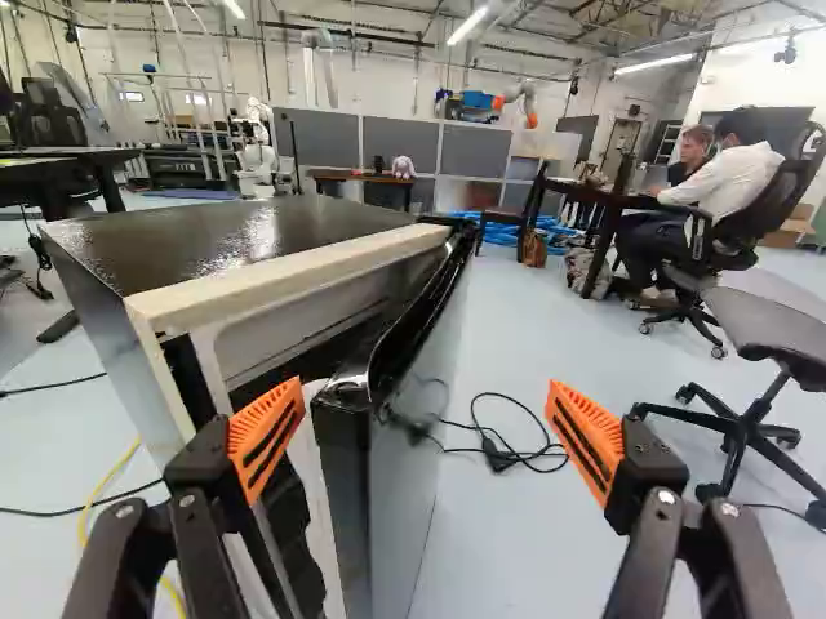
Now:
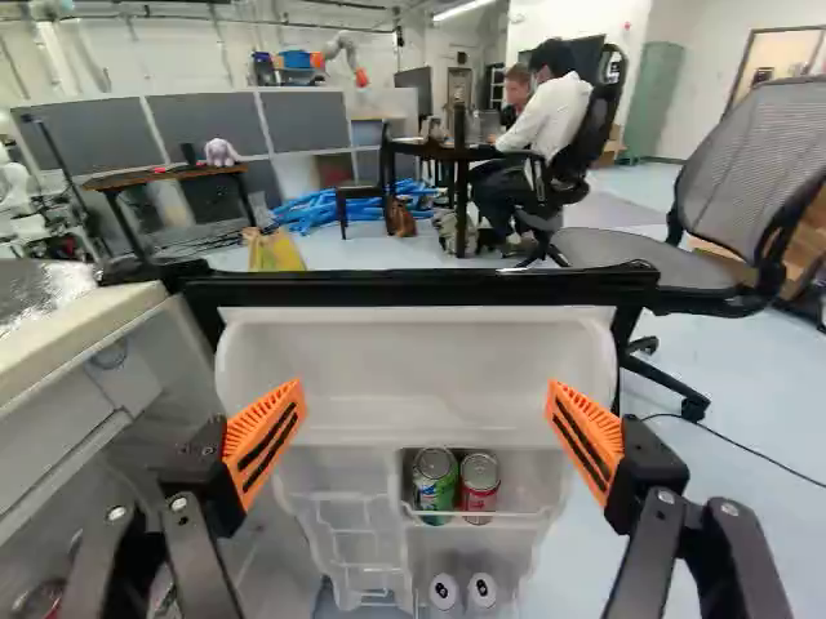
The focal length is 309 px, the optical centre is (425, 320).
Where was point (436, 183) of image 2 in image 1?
[575, 225]
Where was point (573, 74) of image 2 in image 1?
[764, 144]
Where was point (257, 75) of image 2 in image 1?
[445, 109]
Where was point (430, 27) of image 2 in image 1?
[608, 80]
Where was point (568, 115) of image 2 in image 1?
[749, 183]
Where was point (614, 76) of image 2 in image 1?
[812, 152]
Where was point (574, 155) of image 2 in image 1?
[747, 223]
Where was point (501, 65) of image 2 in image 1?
[678, 122]
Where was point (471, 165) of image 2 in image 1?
[624, 212]
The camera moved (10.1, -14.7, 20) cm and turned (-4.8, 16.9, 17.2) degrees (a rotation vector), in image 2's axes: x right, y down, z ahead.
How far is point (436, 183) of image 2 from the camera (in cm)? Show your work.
In image 1: (575, 225)
Lens distortion: small
Corrected for the turn = (575, 225) rotated by (4.8, -16.9, -17.2) degrees = (442, 179)
Shift in x = 442 - 436 = 6 px, too small to triangulate
Depth by eye ~ 428.9 cm
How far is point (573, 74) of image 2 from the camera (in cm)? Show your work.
In image 1: (764, 144)
Lens distortion: too large to triangulate
Depth by eye ~ 151.7 cm
